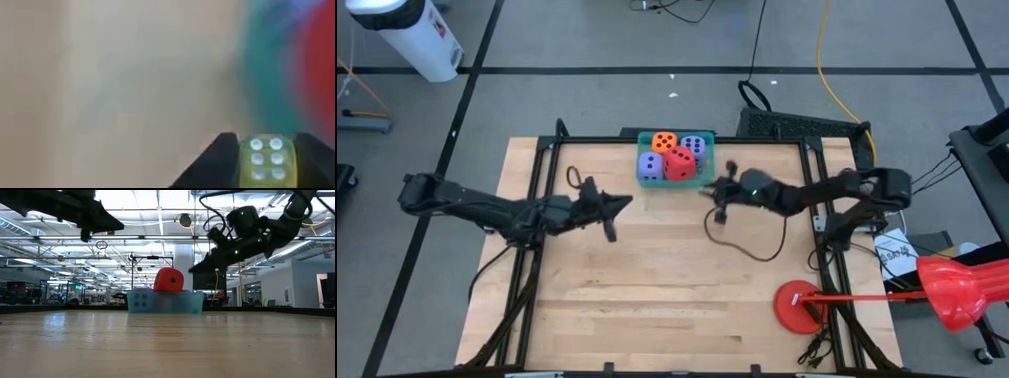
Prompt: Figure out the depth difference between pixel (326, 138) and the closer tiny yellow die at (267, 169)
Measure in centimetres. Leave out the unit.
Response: 8.6

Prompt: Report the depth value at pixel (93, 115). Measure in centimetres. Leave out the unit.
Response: 25.7

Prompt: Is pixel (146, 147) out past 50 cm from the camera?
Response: No.

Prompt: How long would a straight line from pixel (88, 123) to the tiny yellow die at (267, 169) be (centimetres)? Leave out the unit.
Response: 16.7

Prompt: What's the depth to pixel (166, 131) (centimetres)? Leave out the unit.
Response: 25.4

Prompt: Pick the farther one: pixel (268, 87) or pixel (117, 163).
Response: pixel (268, 87)

